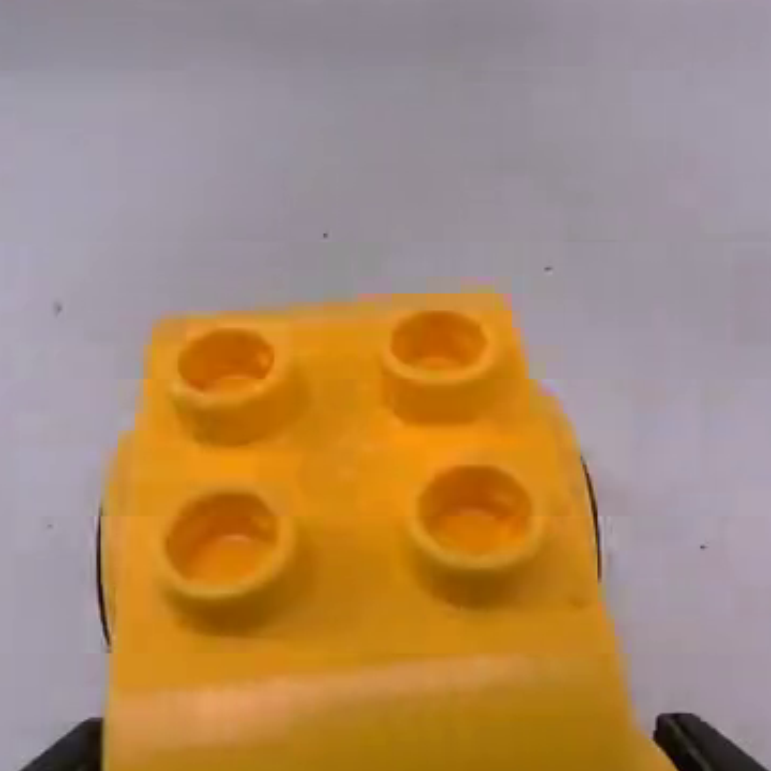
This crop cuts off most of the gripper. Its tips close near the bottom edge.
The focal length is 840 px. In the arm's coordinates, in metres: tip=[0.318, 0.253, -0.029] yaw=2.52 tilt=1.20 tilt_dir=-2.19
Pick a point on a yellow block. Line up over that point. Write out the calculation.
Yellow block: pixel (375, 752)
Where the gripper would land: (400, 765)
Error right in the image ≈ -0.003 m
Error up in the image ≈ -0.017 m
Image right, in the arm's axes = (cos(yaw), sin(yaw)) = (cos(2.52), sin(2.52)) = (-0.813, 0.582)
Image up, in the arm's axes = (-sin(yaw), cos(yaw)) = (-0.582, -0.813)
Move = error right · image right + error up · image up = -0.003 · (-0.813, 0.582) + (-0.017) · (-0.582, -0.813) = (0.012, 0.012) m
Goal = tip + move = (0.318, 0.253) + (0.012, 0.012) = (0.330, 0.265) m
Distance to move = √(0.012² + 0.012²) = 0.017 m
Lined up to begin with (within 0.02 m)? 0.017 < 0.02, so yes
